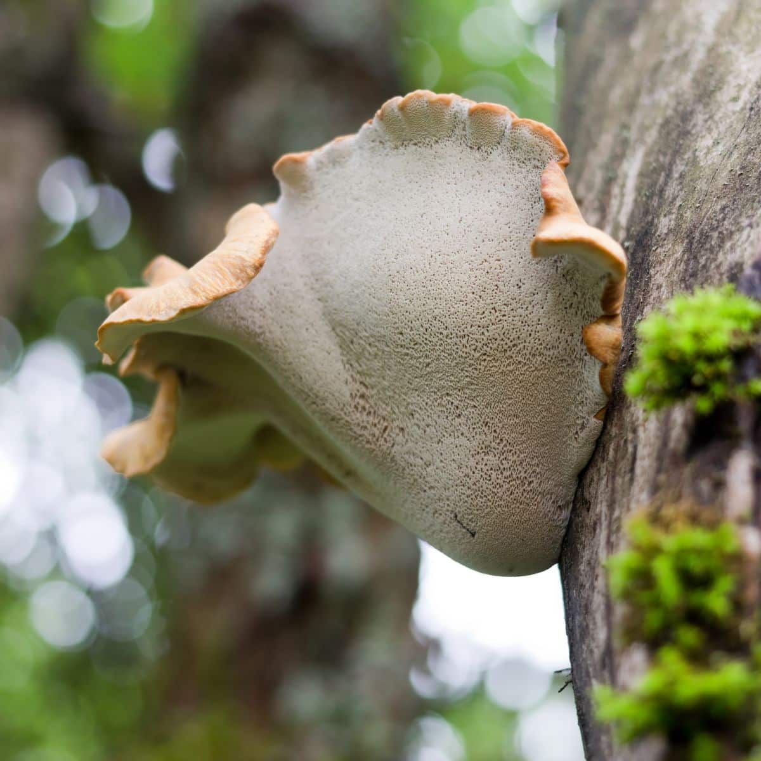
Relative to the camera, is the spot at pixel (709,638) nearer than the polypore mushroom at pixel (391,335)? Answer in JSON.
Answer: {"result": true}
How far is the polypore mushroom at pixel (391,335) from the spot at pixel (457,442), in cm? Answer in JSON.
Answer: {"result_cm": 3}
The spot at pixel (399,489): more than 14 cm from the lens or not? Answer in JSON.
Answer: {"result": true}
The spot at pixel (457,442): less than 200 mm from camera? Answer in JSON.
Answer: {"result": false}
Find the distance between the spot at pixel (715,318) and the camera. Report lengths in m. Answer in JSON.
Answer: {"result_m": 0.21}
